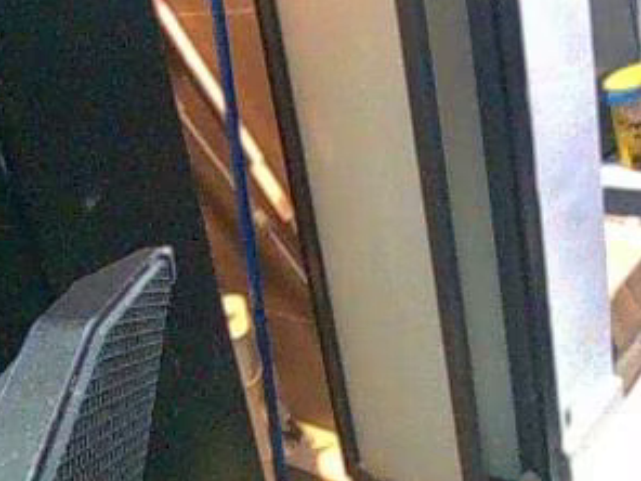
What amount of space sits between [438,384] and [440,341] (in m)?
0.06

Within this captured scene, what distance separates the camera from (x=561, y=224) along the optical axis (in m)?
1.06

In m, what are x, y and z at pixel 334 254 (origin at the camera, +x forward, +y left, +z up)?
(1.123, -0.021, -0.017)

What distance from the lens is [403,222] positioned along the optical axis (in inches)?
39.03

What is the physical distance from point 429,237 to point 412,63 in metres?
0.19

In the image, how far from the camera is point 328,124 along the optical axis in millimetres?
1036

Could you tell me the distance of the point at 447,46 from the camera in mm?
924

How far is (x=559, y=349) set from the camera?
1.09 meters

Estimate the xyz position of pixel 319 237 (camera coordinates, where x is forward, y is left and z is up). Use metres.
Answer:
(1.136, -0.002, 0.005)

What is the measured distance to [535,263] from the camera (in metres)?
1.03

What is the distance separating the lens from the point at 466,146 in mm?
964

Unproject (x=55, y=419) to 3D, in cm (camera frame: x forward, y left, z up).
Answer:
(8.1, 2.4, -1.6)

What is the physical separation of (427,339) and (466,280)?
0.09 meters

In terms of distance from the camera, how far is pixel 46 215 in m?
0.33

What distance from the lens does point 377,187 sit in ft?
3.31

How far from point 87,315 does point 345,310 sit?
3.467 ft
